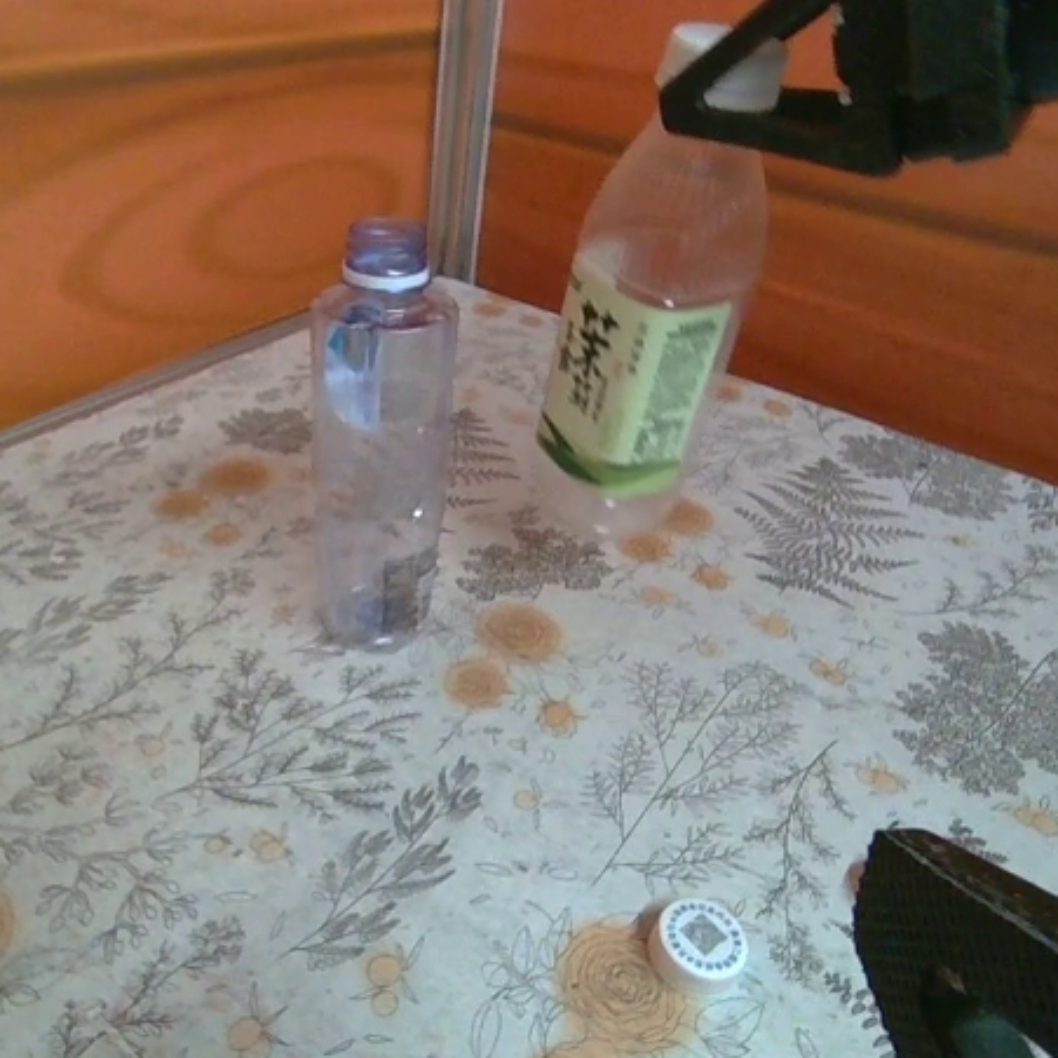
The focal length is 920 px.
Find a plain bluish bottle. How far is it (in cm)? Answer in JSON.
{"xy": [381, 327], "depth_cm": 32.6}
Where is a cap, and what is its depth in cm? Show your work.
Location: (697, 944)
Opposite edges: (648, 946), (747, 946)
Size in the image = 747 - 648 = 99 px
Physical size ≈ 3.1 cm
Distance from the camera = focal length * physical size / size in the image = 920 * 3.1 / 99 = 28.8 cm
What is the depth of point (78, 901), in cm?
30.9
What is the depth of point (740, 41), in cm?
28.1
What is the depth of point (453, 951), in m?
0.302
